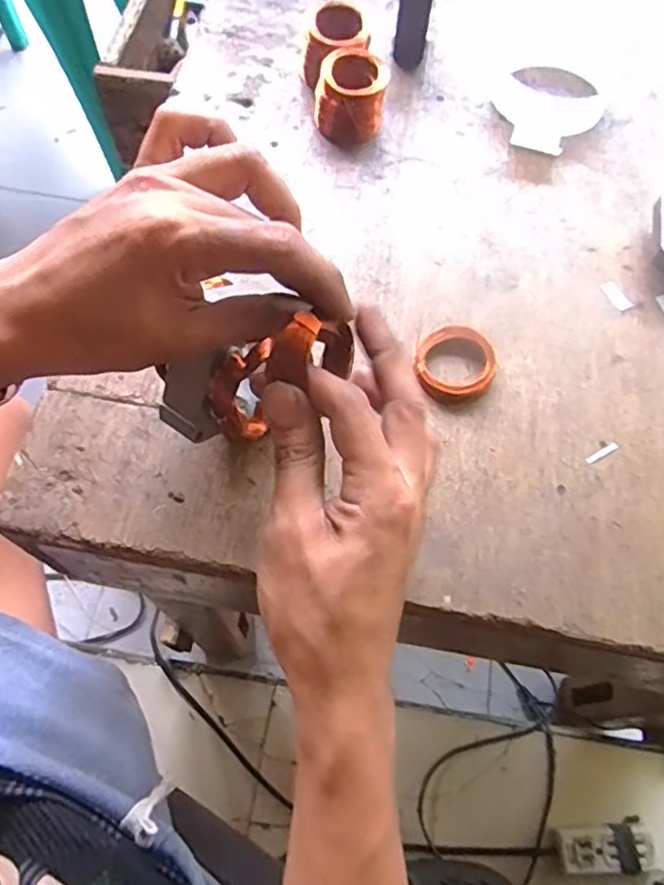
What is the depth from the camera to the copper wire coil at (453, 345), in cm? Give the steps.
Edge pixels: (414, 364), (496, 364)
True size across the line of sight ≈ 5.3 cm
Apparent size = 496 - 414 = 82 px
Focal length ≈ 630 px
Depth = focal length × true size / apparent size = 630 × 5.3 / 82 = 40.7 cm
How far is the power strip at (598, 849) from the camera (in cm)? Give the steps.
Edge pixels: (558, 859), (654, 842)
True size across the line of sight ≈ 10.9 cm
Apparent size = √((654 - 558)² + (859 - 842)²) = 97 px
Depth = focal length × true size / apparent size = 630 × 10.9 / 97 = 70.8 cm
